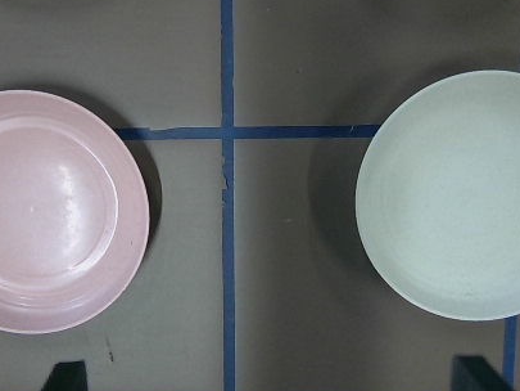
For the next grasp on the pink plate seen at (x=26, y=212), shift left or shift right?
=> left
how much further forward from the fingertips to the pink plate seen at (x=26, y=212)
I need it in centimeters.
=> 34
